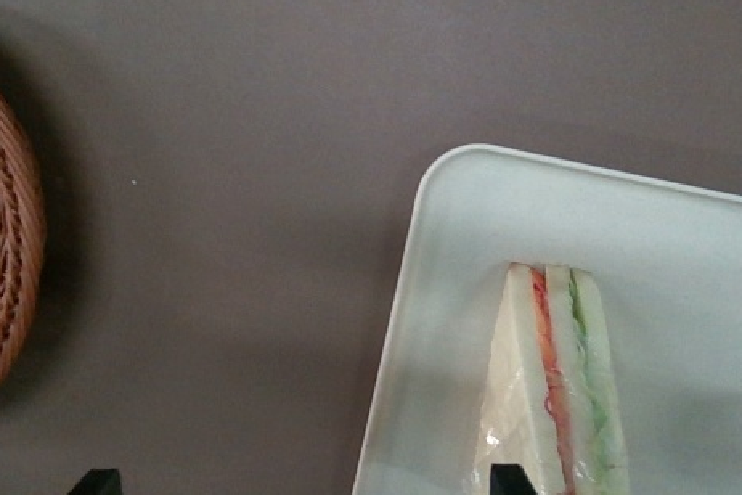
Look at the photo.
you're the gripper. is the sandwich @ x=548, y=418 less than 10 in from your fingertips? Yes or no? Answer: Yes.
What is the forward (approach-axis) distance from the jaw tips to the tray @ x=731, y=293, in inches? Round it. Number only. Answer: 7
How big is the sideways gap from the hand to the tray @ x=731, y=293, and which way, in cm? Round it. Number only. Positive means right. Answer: 22
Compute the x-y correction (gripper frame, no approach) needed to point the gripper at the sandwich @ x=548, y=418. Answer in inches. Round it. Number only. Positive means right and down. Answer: 4, 2
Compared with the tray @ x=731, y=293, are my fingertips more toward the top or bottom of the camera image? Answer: Bottom.
